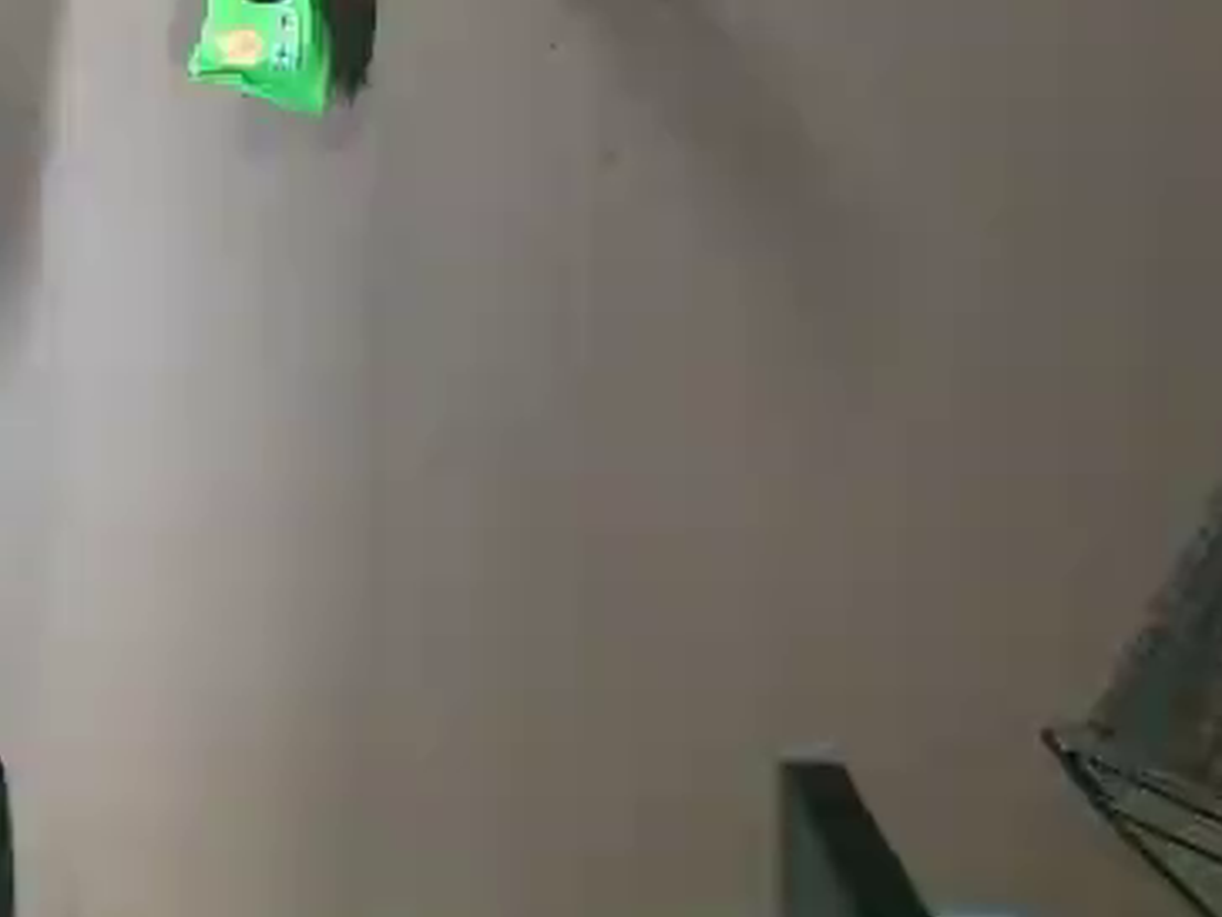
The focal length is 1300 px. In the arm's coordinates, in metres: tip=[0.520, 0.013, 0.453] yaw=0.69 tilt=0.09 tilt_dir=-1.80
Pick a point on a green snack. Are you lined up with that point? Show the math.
Green snack: pixel (263, 35)
Going straight down, the gripper lands at: (526, 272)
Offset right in the picture ≈ -0.110 m
Offset up in the picture ≈ 0.107 m
Picture right, in the arm's axes = (cos(yaw), sin(yaw)) = (cos(0.69), sin(0.69)) = (0.771, 0.637)
Picture up, in the arm's axes = (-sin(yaw), cos(yaw)) = (-0.637, 0.771)
Move = offset right × picture right + offset up × picture up = -0.110 × (0.771, 0.637) + 0.107 × (-0.637, 0.771) = (-0.153, 0.012) m
Goal = tip + move = (0.520, 0.013) + (-0.153, 0.012) = (0.367, 0.025) m
Length of the move = √((-0.153)² + 0.012²) = 0.153 m
Lined up (within 0.02 m)? 0.153 ≥ 0.02, so no
